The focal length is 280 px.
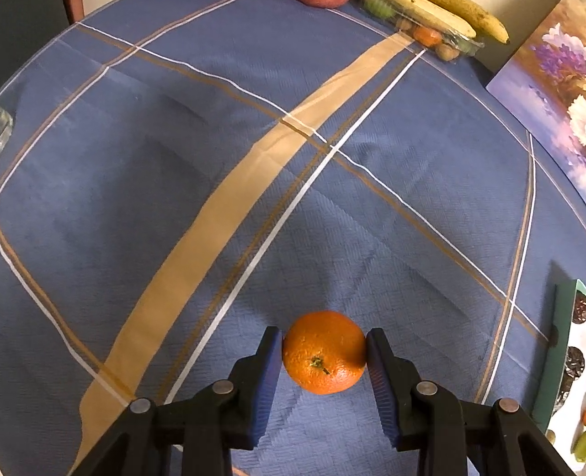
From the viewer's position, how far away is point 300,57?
225mm

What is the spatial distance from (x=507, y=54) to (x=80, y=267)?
1.959 ft

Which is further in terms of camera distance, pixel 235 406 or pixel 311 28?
pixel 311 28

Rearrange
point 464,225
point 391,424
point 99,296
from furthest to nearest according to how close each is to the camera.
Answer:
point 464,225, point 99,296, point 391,424

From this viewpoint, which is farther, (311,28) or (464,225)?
(311,28)

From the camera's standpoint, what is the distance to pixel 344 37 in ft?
0.833

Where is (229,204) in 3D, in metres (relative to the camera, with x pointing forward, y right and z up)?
(0.167, -0.038, 0.021)

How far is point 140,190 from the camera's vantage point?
0.525 ft

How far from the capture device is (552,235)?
0.726 feet

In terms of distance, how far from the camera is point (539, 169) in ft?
0.835

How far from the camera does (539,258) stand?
20.6 cm

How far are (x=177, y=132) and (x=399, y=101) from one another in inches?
7.63

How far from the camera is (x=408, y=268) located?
174mm

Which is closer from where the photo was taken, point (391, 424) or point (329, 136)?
point (391, 424)

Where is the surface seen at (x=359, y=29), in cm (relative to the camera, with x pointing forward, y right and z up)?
(27.0, 7.4, 26.2)

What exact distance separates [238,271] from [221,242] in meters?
0.020

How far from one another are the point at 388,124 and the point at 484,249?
0.133 metres

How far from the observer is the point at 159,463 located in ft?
0.168

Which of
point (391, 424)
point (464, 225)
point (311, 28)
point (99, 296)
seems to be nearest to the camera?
point (391, 424)

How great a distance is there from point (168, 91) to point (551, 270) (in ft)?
1.341

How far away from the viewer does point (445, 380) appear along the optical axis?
0.152 metres

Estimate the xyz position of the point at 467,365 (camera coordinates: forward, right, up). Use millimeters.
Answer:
(158, 124, -91)

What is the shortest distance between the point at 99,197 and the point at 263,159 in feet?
0.378
